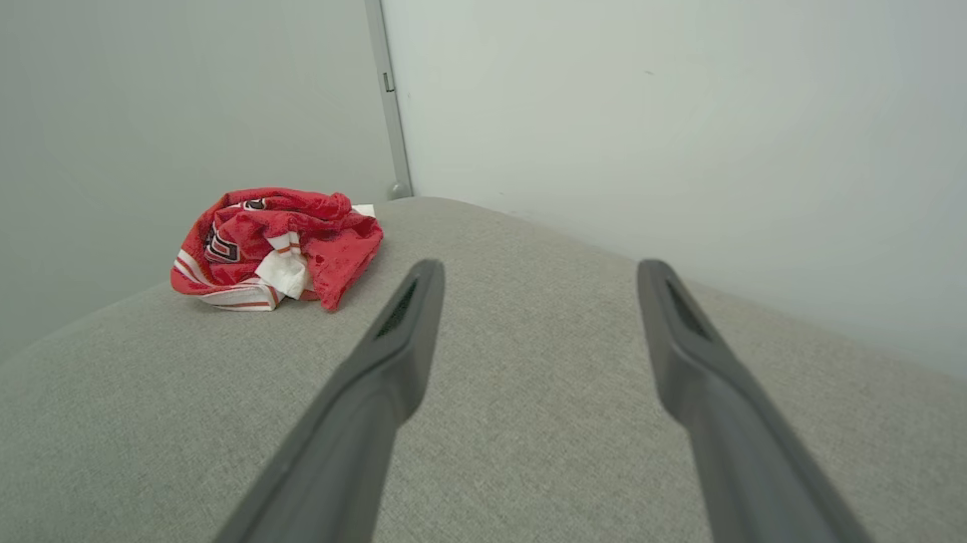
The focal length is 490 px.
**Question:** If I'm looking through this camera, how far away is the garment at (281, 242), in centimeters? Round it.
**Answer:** About 41 cm.

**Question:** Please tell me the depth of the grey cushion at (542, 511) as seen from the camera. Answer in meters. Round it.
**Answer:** 0.25 m, roughly.

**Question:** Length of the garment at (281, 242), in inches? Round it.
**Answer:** Probably 7 in.

